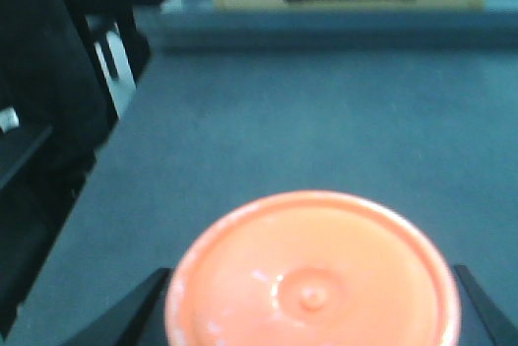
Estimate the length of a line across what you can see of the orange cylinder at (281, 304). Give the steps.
True span ≈ 5.0 cm
Endpoints: (166, 304), (458, 304)
Span in pixels = 458 − 166 = 292 px
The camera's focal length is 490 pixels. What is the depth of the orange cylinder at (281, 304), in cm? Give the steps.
Depth = focal length × true span / span in pixels = 490 × 5.0 / 292 = 8.4 cm
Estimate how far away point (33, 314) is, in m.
0.478
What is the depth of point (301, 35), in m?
0.819
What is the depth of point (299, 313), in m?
0.082
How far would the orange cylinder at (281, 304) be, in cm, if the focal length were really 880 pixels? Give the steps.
Depth = focal length × true span / span in pixels = 880 × 5.0 / 292 = 15.1 cm
